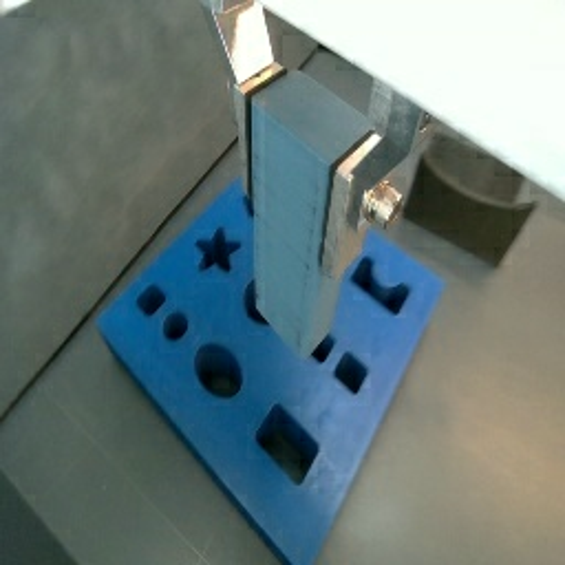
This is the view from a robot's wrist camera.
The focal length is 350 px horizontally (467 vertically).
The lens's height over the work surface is 0.30 m.
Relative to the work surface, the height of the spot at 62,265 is 0.04 m.
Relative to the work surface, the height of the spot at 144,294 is 0.04 m.
